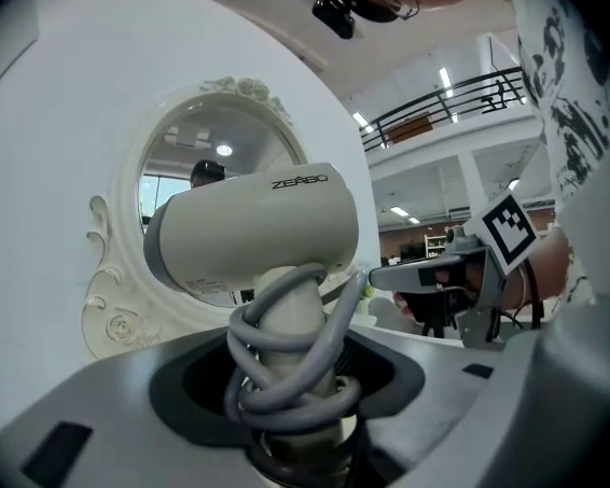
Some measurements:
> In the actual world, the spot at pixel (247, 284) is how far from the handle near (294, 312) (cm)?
4.1
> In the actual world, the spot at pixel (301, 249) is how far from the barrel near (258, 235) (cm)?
2.7
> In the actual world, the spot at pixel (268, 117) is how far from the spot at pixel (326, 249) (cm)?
54.1
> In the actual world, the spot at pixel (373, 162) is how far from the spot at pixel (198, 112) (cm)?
325.4
